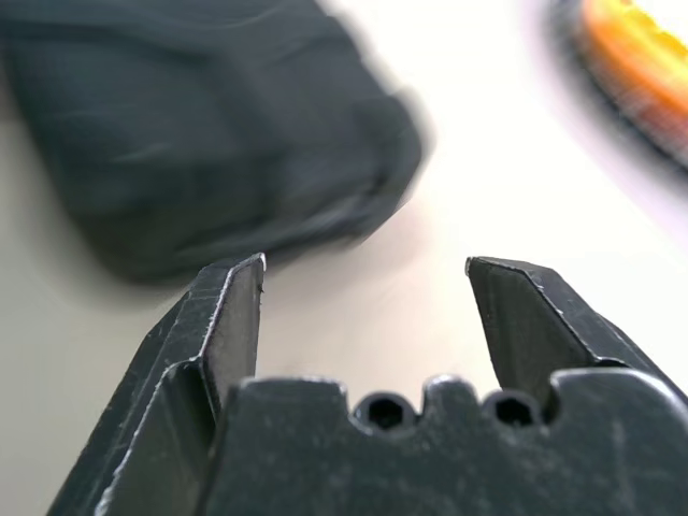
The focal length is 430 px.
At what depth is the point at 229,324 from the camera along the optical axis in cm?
7.2

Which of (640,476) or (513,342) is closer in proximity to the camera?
(640,476)

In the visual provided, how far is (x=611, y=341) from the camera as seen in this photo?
0.063 meters

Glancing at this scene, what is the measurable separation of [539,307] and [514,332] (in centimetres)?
1.2

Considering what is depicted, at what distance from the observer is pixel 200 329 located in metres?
0.065

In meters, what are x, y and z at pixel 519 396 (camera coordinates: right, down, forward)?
(0.025, 0.019, 0.058)

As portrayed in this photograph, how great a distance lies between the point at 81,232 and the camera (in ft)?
0.511

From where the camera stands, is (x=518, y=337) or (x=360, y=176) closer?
(x=518, y=337)

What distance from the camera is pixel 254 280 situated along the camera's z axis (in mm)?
100

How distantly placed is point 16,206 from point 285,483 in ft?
0.530

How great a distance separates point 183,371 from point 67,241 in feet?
0.407

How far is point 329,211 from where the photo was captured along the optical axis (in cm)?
17.3

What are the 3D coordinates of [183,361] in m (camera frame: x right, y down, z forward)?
(-0.022, 0.015, 0.060)

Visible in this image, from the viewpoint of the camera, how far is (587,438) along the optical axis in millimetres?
50

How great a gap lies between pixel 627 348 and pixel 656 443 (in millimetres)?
16

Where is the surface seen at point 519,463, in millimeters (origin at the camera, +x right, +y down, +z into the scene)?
(20, 24, 48)

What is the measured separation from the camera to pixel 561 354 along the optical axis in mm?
67

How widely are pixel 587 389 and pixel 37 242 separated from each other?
171mm

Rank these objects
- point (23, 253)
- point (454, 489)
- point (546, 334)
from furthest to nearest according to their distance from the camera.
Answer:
point (23, 253), point (546, 334), point (454, 489)

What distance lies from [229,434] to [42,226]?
0.471ft

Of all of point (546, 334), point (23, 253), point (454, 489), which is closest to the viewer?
point (454, 489)

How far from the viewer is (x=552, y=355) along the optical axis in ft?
0.228

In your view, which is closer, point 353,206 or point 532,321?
point 532,321
